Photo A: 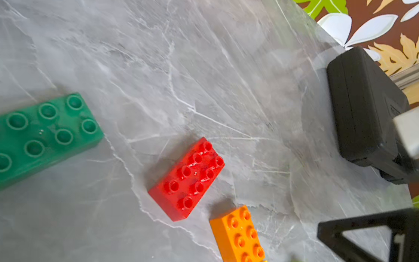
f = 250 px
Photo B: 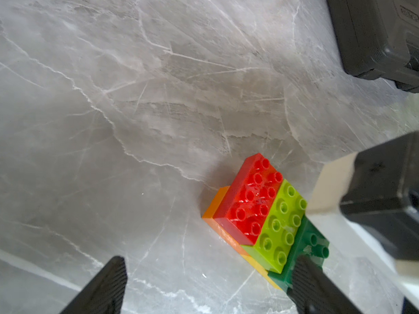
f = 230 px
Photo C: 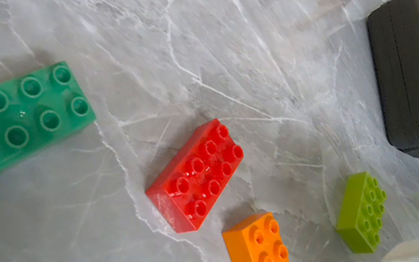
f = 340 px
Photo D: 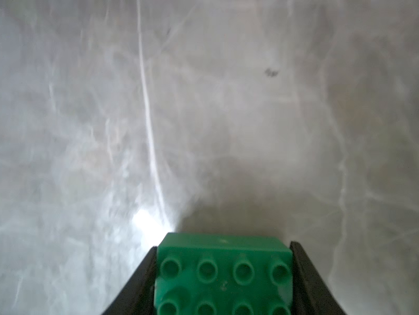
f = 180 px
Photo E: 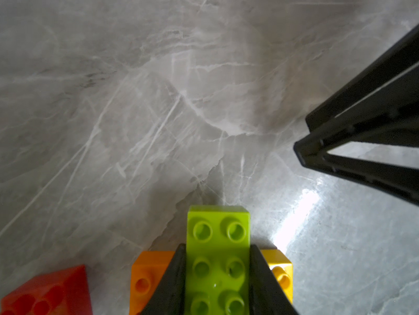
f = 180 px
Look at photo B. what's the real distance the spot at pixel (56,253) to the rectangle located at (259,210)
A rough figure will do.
14 centimeters

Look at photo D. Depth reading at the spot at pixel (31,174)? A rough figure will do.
12 centimeters

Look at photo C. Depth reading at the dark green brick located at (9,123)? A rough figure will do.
14 centimeters

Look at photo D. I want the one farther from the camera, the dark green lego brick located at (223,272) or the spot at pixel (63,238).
the spot at pixel (63,238)

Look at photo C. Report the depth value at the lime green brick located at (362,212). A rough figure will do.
31 centimeters

